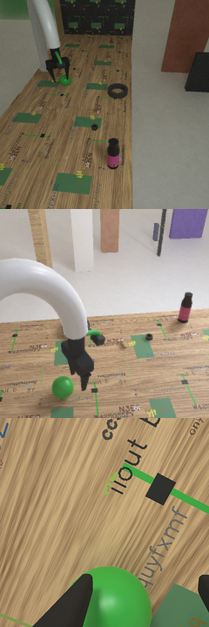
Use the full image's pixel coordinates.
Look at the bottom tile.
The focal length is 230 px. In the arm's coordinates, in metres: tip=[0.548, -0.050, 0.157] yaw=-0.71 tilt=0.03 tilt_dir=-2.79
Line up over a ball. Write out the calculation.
Ball: at (117, 599)
Spot straight below the gripper: (142, 544)
Offset right in the image ≈ -0.017 m
Offset up in the image ≈ -0.016 m
Image right, in the arm's axes = (cos(yaw), sin(yaw)) = (cos(-0.71), sin(-0.71)) = (0.758, -0.652)
Image up, in the arm's axes = (-sin(yaw), cos(yaw)) = (0.652, 0.758)
Move = offset right × image right + offset up × image up = -0.017 × (0.758, -0.652) + (-0.016) × (0.652, 0.758) = (-0.023, -0.001) m
Target = tip + move = (0.548, -0.050) + (-0.023, -0.001) = (0.525, -0.051) m
Length of the move = √((-0.023)² + (-0.001)²) = 0.023 m
Lined up before moving (within 0.02 m)? 0.023 ≥ 0.02, so no
